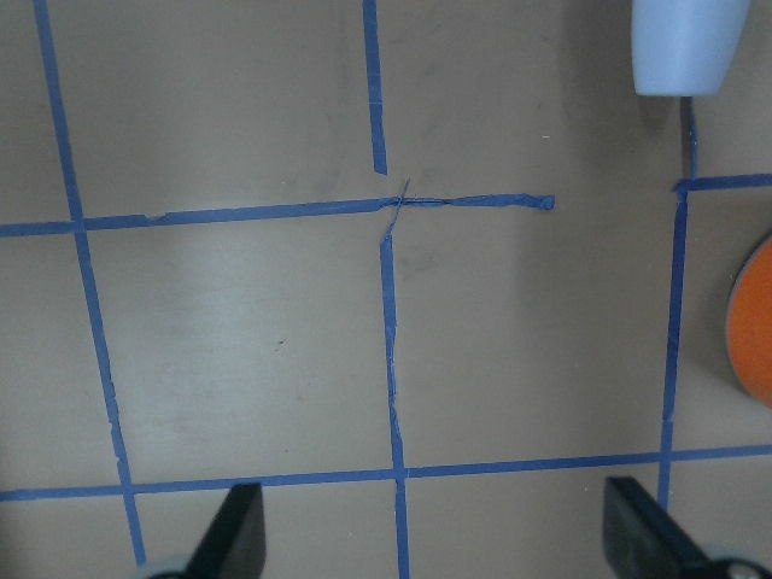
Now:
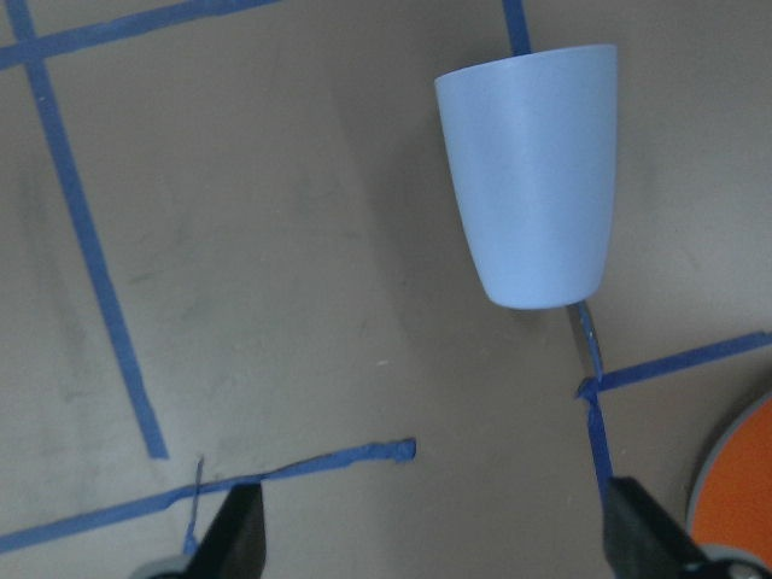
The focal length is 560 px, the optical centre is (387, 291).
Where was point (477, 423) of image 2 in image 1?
[599, 195]
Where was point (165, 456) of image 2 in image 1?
[385, 173]
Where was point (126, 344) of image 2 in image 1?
[377, 86]
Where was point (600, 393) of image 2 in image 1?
[690, 192]
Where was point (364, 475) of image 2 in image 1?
[514, 216]
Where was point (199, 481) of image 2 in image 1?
[403, 195]
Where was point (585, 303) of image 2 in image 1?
[697, 118]
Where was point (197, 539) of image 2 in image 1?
[392, 236]
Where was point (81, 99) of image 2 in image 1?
out of view
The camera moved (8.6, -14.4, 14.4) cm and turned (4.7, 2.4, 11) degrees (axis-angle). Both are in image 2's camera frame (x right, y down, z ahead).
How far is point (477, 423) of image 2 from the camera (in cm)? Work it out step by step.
In image 1: (599, 195)
Lens distortion: small
With the camera's turn undone = (599, 195) rotated by (-4.7, -2.4, -11) degrees = (553, 207)
Parallax in y = 207 − 423 = -216 px
Pixels from centre = 207 − 291 = -84 px
Depth = (focal length × move down − pixels from centre × move ahead) / parallax = (560 × (-14.4) − (-84) × 14.4) / (-216) = (-8064 − (-1209.6)) / (-216) = -6854.4 / (-216) = 31.7 cm
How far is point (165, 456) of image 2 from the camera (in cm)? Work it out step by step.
In image 1: (385, 173)
Lens distortion: small
With the camera's turn undone = (385, 173) rotated by (-4.7, -2.4, -11) degrees = (344, 225)
Parallax in y = 225 − 456 = -231 px
Pixels from centre = 225 − 291 = -66 px
Depth = (focal length × move down − pixels from centre × move ahead) / parallax = (560 × (-14.4) − (-66) × 14.4) / (-231) = (-8064 − (-950.4)) / (-231) = -7113.6 / (-231) = 30.8 cm
